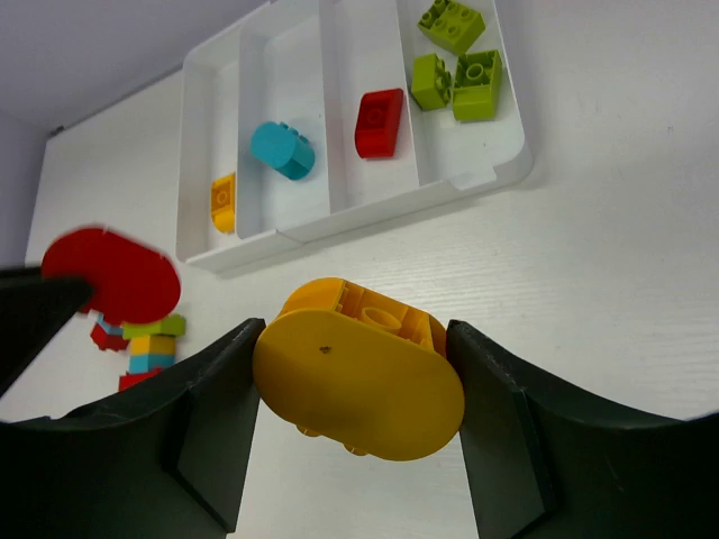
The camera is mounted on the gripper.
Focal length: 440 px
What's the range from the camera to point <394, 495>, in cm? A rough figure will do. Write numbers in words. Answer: thirty-two centimetres
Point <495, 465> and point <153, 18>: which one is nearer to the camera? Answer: point <495, 465>
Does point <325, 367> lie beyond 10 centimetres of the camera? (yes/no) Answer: yes
